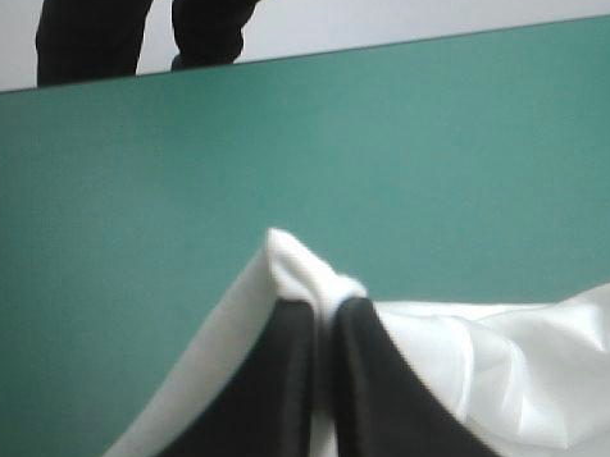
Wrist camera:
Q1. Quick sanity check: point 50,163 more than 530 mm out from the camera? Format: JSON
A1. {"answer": false}

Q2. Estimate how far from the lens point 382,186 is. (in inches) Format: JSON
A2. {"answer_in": 16.9}

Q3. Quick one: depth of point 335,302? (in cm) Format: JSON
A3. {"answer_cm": 11.4}

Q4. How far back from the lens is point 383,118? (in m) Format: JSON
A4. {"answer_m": 0.459}

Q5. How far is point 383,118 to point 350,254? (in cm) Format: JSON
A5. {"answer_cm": 11.8}

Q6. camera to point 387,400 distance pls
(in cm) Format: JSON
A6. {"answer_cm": 8.3}

